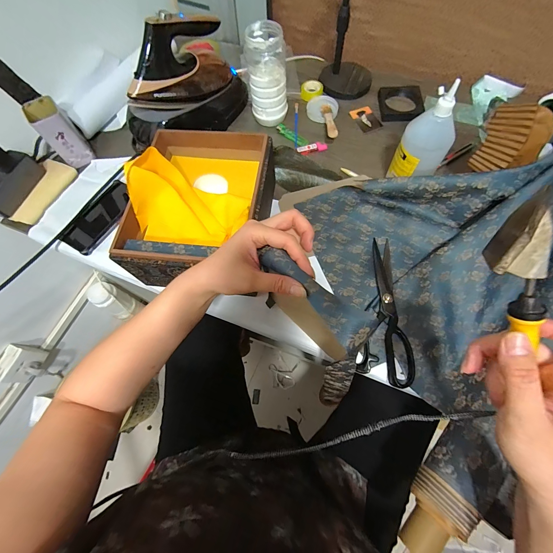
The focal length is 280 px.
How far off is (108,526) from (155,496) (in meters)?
0.04

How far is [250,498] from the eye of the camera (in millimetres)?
287

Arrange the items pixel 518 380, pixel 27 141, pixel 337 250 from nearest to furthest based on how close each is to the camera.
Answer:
pixel 518 380
pixel 337 250
pixel 27 141

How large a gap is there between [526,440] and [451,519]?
206 millimetres

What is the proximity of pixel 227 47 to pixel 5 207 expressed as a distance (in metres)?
0.68

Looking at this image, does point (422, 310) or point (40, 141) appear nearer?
point (422, 310)

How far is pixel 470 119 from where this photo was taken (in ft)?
1.98

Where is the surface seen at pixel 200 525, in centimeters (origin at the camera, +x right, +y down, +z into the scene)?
(-6.7, 22.0, 24.5)

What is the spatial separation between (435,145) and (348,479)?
567mm

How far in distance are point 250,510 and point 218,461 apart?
0.688 feet

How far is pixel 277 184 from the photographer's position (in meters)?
0.58

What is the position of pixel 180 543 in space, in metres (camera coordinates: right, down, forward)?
(-0.078, 0.218, 0.227)

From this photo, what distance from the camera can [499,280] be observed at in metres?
0.45

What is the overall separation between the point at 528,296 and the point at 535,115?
362 millimetres

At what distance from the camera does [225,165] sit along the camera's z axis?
521mm

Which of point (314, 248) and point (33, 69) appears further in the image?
point (33, 69)

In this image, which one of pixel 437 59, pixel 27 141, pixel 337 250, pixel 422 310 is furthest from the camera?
pixel 437 59

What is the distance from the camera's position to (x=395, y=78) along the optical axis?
0.70m

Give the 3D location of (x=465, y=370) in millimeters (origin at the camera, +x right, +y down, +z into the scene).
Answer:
(161, 80, 237)

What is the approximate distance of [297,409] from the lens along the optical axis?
1.05 metres

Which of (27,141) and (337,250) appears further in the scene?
(27,141)

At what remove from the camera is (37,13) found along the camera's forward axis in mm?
579

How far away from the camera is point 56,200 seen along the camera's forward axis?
23.50 inches
